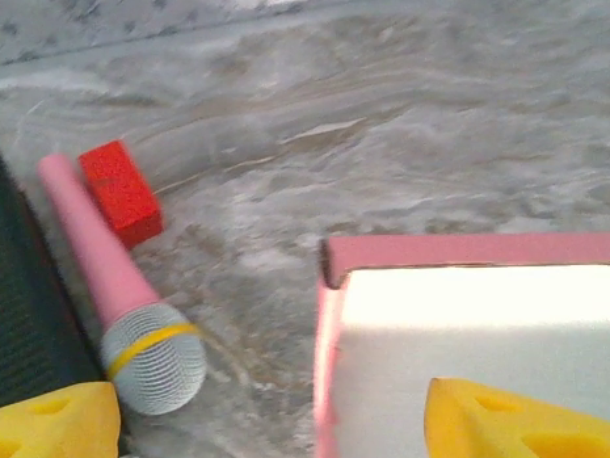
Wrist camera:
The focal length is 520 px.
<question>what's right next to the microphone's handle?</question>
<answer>a red block</answer>
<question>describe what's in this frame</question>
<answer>A toy-like microphone and a red block lie on a grey marbled surface, with a pink-edged box-like object with a pale shiny face on the right, a dark object on the left, and yellow gripper fingers at the bottom.</answer>
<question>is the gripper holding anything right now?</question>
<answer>No, the yellow fingers are open with nothing held between them.</answer>
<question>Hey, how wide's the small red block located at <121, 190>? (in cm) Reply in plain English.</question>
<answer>A grasp on the small red block located at <121, 190> requires a jaw opening of about 3.2 centimeters.</answer>
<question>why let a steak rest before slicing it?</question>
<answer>Resting helps the meat keep more of its juices when you cut it.</answer>
